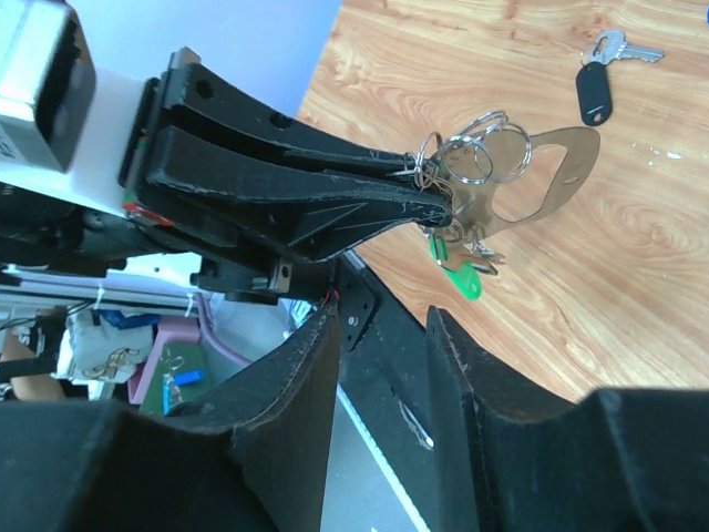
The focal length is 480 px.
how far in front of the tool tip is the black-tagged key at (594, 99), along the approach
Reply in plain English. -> The forward distance from the fingertips along the gripper's axis to the black-tagged key at (594, 99) is 0.221 m.
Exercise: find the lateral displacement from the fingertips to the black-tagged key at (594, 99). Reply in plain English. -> With respect to the gripper tips, the lateral displacement of the black-tagged key at (594, 99) is 0.154 m to the right.
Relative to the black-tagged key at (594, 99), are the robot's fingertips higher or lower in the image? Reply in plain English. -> The robot's fingertips are lower in the image.
